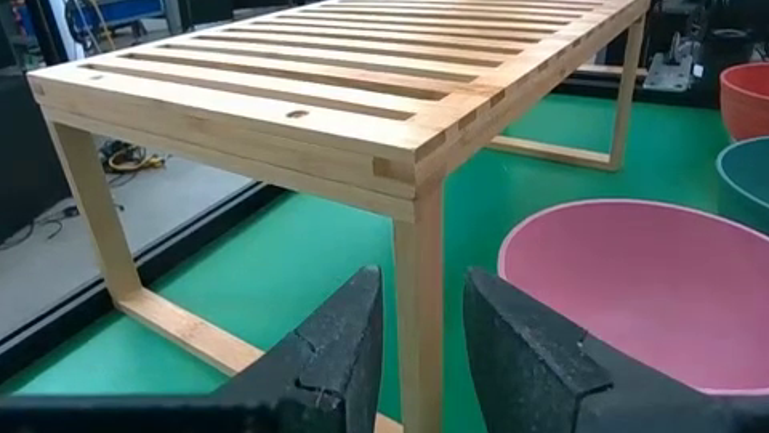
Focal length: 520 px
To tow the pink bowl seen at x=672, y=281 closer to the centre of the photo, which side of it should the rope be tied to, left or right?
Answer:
left
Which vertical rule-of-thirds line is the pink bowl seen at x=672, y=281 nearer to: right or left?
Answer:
right
